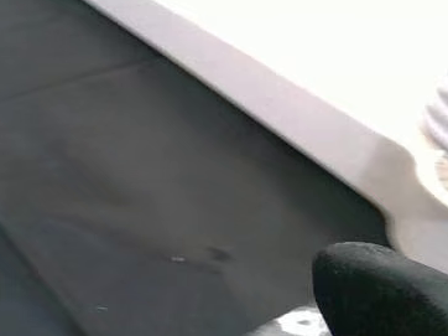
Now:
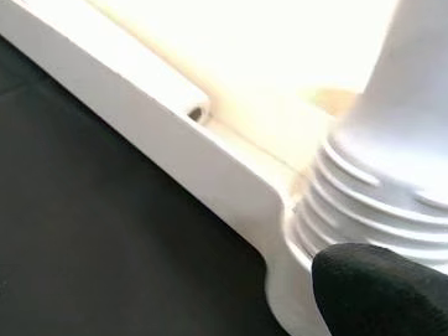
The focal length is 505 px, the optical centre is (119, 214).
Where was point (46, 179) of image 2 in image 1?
[161, 141]
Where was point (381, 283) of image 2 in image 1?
on the gripper
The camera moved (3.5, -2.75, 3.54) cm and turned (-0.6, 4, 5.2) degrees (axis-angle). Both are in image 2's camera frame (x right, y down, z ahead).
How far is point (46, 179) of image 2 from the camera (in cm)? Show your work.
Same point in image 1: (161, 141)
Lens distortion: small
Without the rotation = (161, 141) rotated by (0.6, -4, -5.2) degrees = (119, 134)
Shift in x = 119 - 46 = 73 px
Pixels from centre = 119 - 119 = 0 px
Depth = (focal length · move right - pixels from centre · move ahead) / shift = (505 · 3.5 - 0 · 3.54) / 73 = (1767.5 - 0) / 73 = 1767.5 / 73 = 24.2 cm
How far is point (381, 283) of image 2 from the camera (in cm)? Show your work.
Same point in image 1: it moves with the camera, so can't triangulate
Depth ≈ 8.0 cm
